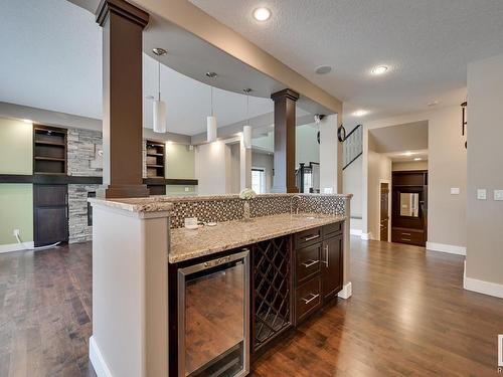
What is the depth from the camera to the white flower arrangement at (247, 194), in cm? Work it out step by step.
Edges: (239, 194), (256, 194)
True span across the view: about 16.5 cm
Apparent span = 256 - 239 = 17 px
Focal length: about 240 px
Distance = focal length * true span / apparent span = 240 * 16.5 / 17 = 232.9 cm
